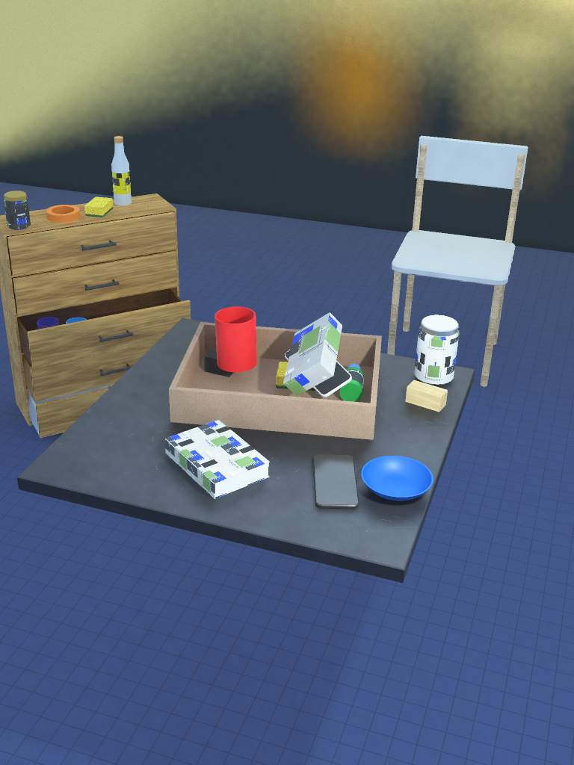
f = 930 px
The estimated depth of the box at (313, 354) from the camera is 1.8 meters.
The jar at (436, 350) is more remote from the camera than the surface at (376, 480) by 0.3 meters.
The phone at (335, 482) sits 1.7 meters from the camera.
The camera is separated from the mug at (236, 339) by 1.9 meters.
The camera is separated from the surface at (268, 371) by 2.0 meters.
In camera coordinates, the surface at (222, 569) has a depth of 2.7 meters.
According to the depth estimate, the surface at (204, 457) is 1.7 meters from the camera.
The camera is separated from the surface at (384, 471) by 1.7 meters.
